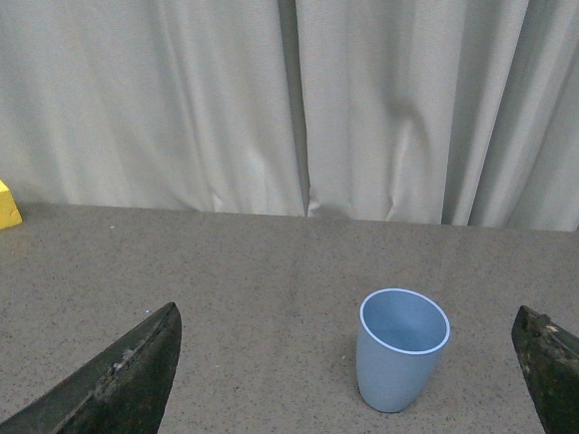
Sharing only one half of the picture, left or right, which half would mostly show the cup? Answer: right
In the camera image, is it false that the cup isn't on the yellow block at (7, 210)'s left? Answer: no
